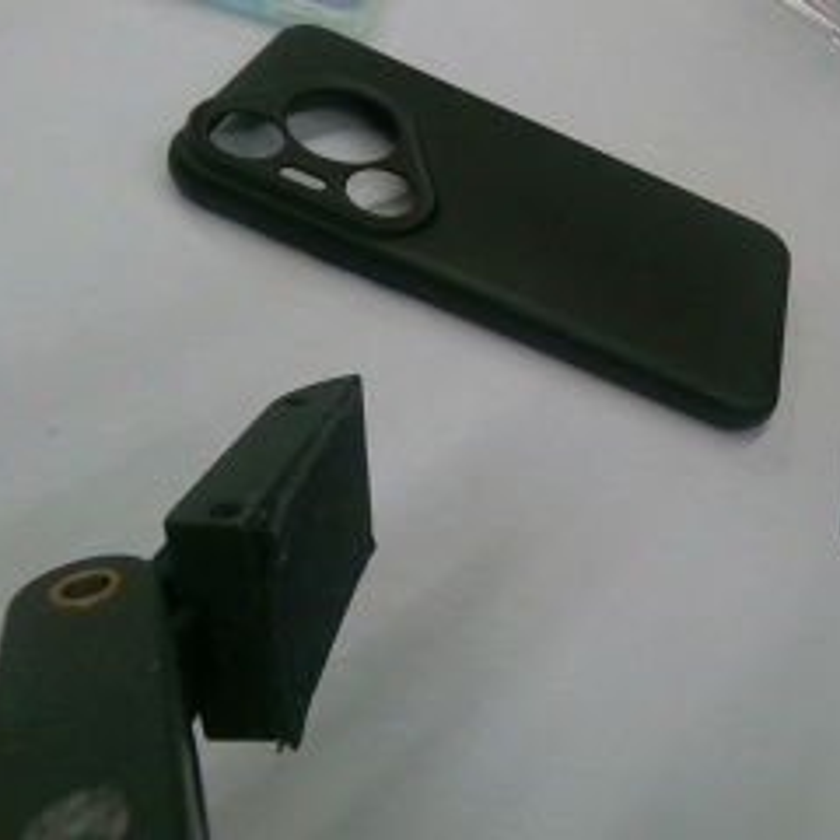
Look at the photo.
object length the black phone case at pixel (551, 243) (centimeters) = 16.1
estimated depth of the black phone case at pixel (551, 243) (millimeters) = 202
